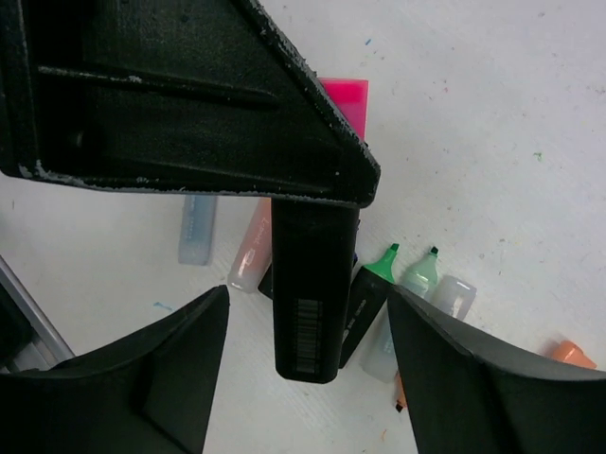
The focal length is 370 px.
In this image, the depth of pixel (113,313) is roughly 301 millimeters.
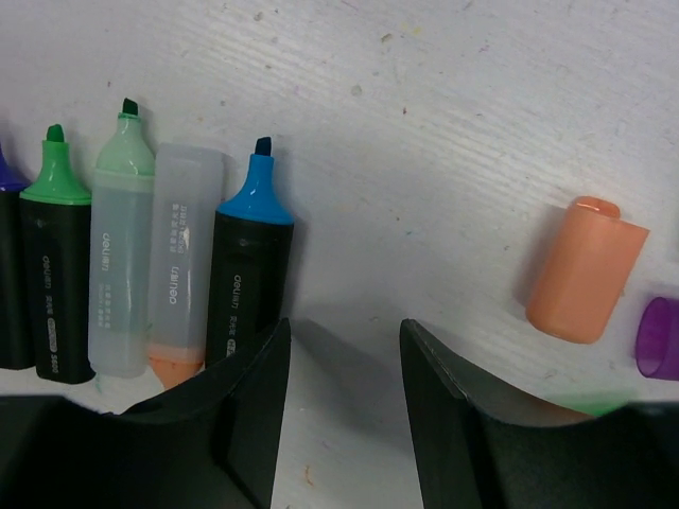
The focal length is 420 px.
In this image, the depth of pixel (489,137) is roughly 136 millimeters.
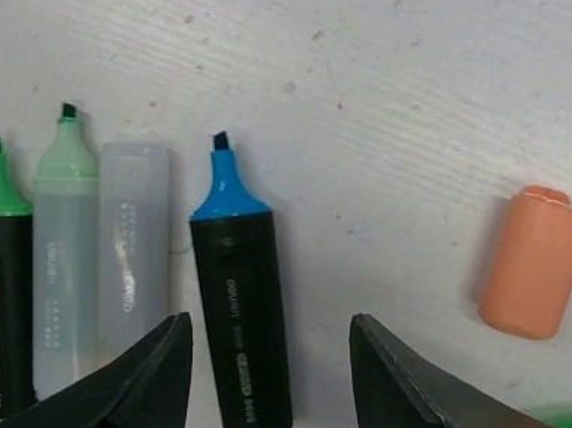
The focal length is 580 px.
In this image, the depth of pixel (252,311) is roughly 181 millimeters.
